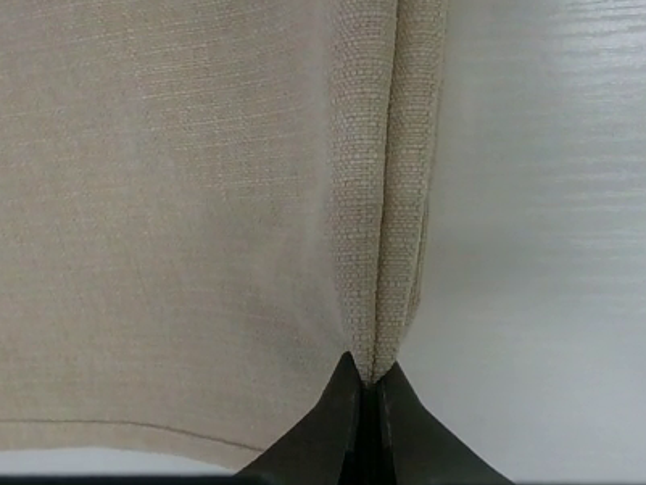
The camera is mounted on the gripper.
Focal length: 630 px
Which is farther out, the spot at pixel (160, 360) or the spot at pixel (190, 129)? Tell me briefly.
the spot at pixel (160, 360)

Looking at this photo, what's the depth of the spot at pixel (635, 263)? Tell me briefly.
Its depth is about 17.2 cm.

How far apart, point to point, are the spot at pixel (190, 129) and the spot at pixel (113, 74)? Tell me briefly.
2.7 cm

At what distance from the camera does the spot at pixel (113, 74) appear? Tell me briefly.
About 18.9 cm.

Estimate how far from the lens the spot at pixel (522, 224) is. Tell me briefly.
The depth is 17.7 cm.

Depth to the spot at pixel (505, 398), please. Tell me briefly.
Its depth is about 19.4 cm.

